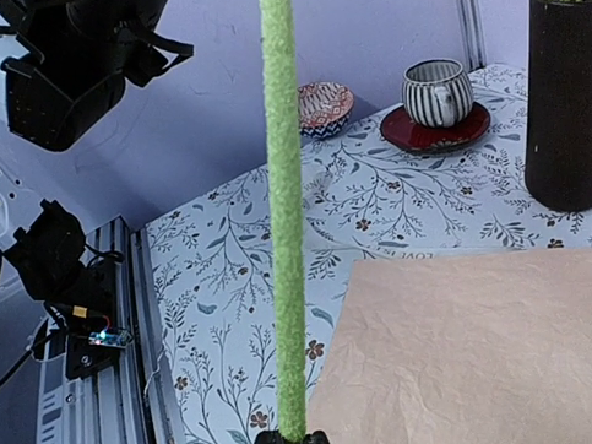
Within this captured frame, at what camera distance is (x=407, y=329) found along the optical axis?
333 millimetres

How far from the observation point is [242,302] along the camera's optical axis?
420 mm

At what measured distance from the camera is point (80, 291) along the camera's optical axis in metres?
0.422

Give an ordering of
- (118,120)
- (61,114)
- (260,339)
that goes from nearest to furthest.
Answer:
(61,114)
(260,339)
(118,120)

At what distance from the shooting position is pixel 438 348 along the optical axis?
0.309 m

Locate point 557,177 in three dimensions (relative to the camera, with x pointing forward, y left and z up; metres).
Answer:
(0.353, -0.256, 0.045)

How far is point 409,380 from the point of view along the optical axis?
0.963 feet

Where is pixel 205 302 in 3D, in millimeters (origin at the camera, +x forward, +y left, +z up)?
(435, 97, -86)

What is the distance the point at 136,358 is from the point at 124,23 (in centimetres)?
33.7

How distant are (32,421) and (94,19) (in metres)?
0.412

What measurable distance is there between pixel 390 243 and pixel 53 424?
0.404m

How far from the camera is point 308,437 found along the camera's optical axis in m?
0.085

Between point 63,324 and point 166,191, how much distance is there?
0.291 meters

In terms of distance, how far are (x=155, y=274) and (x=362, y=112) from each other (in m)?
0.453

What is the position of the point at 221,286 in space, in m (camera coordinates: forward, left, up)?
(0.448, 0.082, -0.070)

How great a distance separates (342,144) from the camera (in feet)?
2.012

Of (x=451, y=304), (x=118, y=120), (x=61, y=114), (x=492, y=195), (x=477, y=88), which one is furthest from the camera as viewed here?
(x=477, y=88)

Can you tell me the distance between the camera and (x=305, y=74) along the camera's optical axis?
0.661 m

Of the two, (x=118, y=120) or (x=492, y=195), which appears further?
(x=118, y=120)

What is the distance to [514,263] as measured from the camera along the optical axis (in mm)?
342

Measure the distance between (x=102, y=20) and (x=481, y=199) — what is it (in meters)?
0.401

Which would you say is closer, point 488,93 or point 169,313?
point 169,313

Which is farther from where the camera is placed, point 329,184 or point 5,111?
point 329,184
